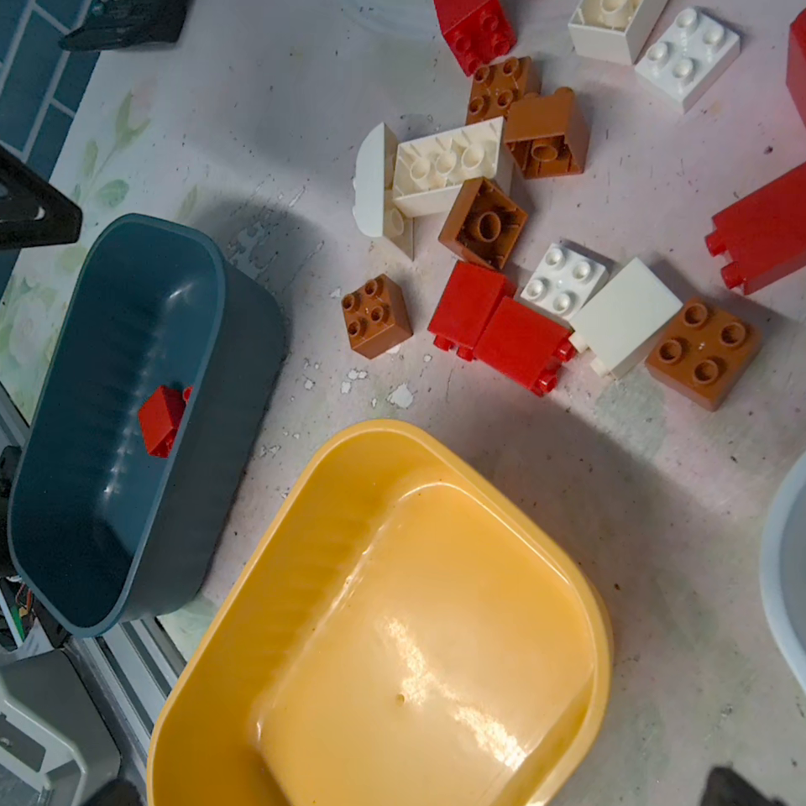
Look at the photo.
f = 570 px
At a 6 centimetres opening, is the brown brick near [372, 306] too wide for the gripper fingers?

no

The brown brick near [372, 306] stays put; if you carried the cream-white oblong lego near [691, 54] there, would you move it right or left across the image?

left

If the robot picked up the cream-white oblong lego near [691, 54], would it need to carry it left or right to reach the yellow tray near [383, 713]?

left

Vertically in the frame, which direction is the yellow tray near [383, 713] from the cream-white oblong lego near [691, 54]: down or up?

down

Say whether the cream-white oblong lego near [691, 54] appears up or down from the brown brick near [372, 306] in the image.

up

